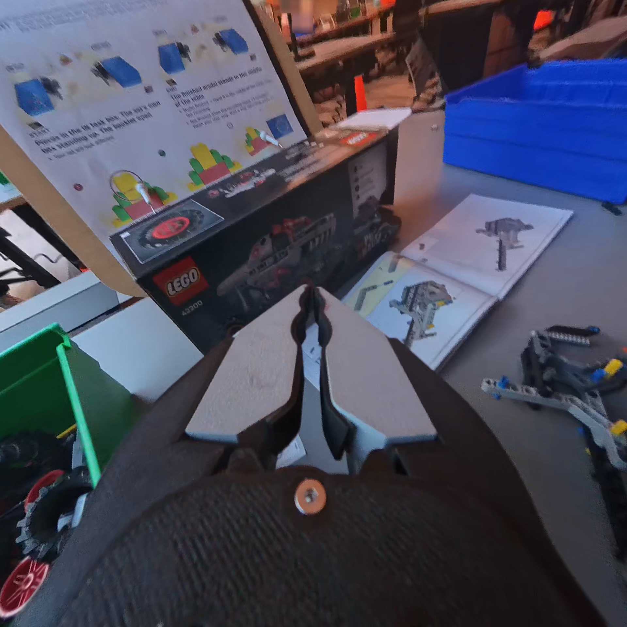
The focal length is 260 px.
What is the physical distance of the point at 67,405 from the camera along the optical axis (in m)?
0.252

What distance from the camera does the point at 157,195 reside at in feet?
0.933

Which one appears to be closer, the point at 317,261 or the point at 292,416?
the point at 292,416

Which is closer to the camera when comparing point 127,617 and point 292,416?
point 127,617

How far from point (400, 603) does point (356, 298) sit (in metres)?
0.273

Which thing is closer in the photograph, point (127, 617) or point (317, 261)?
point (127, 617)

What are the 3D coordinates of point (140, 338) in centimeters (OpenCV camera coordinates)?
(-22.2, 3.2, 33.8)

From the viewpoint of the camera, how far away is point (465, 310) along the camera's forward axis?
9.72 inches

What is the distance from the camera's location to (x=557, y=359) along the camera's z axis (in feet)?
0.635

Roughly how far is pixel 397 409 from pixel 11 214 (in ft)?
13.146

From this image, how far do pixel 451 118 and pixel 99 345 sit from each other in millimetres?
628

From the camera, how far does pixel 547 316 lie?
0.252 meters

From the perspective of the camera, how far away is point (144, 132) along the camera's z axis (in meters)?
0.273

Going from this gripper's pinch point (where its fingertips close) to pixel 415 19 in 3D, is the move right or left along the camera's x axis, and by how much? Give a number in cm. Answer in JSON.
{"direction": "right", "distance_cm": 122.7}

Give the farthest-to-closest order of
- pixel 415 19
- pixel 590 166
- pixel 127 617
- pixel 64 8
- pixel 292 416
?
1. pixel 415 19
2. pixel 590 166
3. pixel 64 8
4. pixel 292 416
5. pixel 127 617

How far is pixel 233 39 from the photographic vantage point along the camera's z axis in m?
0.305

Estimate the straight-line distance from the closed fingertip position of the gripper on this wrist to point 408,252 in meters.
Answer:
0.233

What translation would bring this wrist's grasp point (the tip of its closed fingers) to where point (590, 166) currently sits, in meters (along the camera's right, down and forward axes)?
(0.347, -0.168, 0.176)

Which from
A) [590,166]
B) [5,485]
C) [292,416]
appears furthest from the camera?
[590,166]

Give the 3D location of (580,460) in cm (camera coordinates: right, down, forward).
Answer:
(18.2, 10.0, 17.9)

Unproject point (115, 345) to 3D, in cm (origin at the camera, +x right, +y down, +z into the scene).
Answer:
(-25.4, 4.2, 33.7)

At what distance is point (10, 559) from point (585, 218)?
2.118 ft

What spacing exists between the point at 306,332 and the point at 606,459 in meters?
0.241

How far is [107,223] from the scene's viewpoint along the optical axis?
26.6cm

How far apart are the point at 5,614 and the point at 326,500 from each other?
0.886 feet

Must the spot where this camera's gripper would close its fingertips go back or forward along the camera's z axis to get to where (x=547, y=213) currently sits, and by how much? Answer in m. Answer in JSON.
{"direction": "forward", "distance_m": 0.191}

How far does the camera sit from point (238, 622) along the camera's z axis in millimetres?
37
